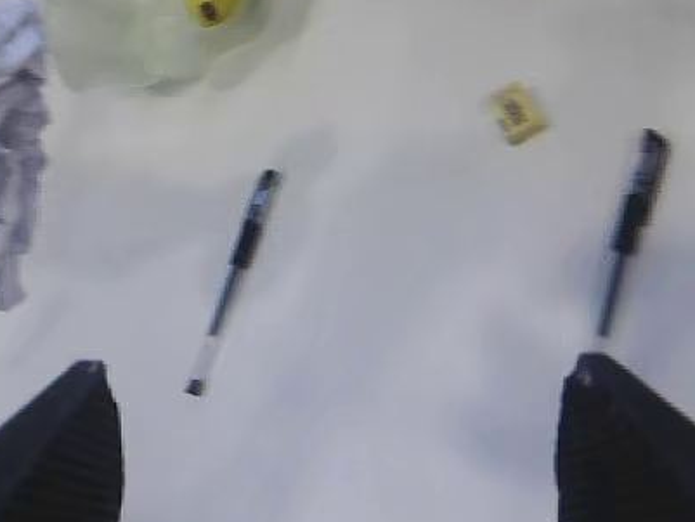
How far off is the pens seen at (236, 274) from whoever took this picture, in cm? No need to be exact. 54 cm
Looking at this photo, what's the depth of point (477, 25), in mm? 523 mm
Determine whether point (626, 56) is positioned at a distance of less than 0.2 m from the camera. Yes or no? no
